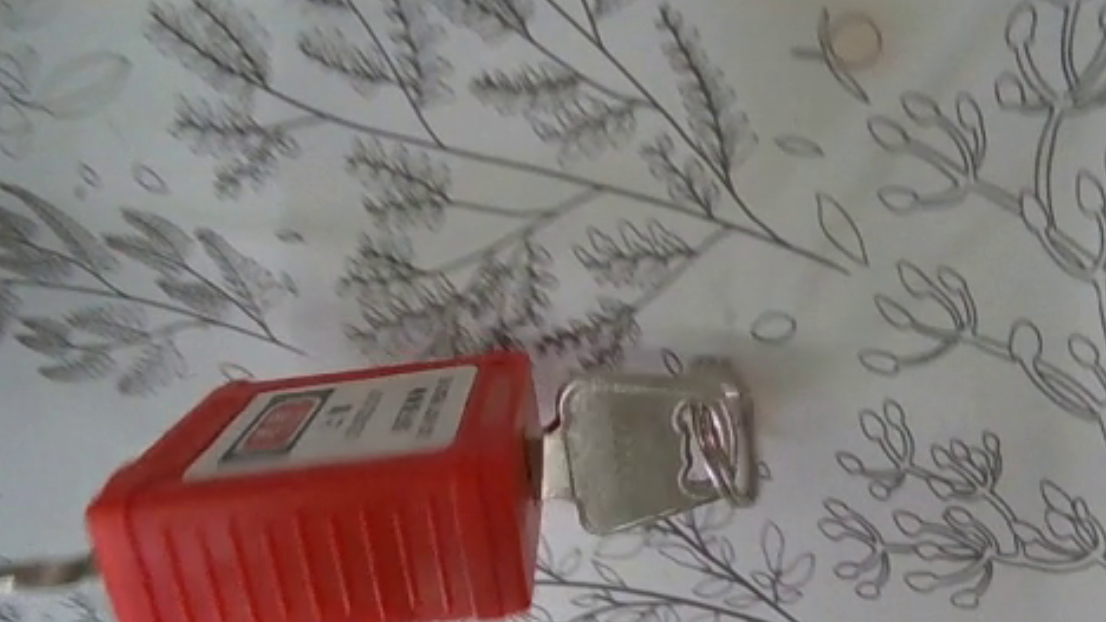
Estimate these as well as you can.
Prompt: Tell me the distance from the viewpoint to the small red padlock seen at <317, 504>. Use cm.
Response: Its depth is about 9.8 cm.

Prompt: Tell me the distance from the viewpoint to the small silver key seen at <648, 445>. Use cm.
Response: Its depth is about 14.4 cm.

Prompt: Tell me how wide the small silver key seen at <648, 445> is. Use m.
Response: It measures about 0.022 m.

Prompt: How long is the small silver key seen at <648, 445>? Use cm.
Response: Maybe 3.1 cm.

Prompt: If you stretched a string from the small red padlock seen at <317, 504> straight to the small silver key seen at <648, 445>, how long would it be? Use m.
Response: 0.058 m

